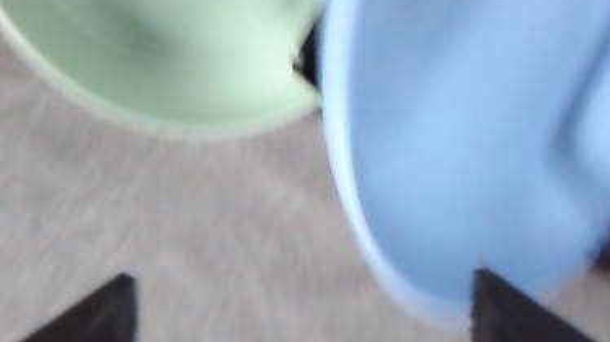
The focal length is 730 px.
(1) How far forward until the jaws are level with the blue plate located at (532,23)?
Solution: 15.0cm.
(2) pointing at the blue plate located at (532,23): required horizontal and vertical move
Solution: 8.1cm to the right, 1.0cm up.
